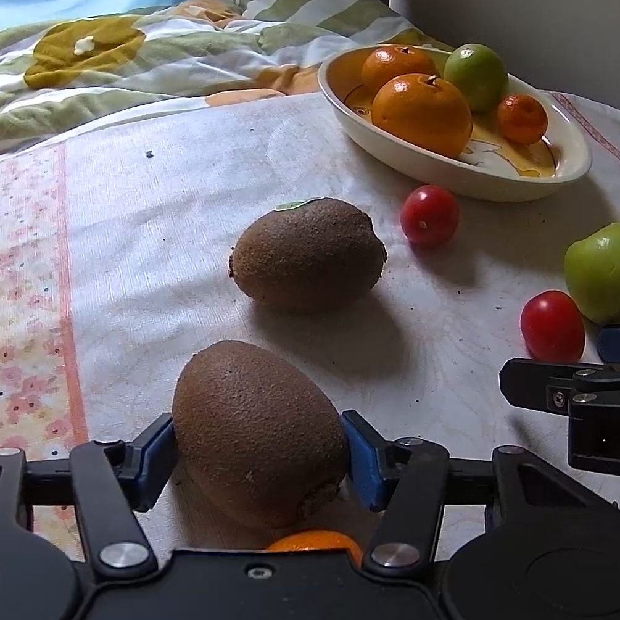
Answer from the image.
**Question:** Which way would a fan aimed from the kiwi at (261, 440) at the tomato at (553, 331) push the air, left or right as seen by the camera?
**Answer:** right

**Question:** If a scanner moves across this frame left to right, which of the tomato at (553, 331) or the kiwi gets scanned earlier?
**Answer:** the kiwi

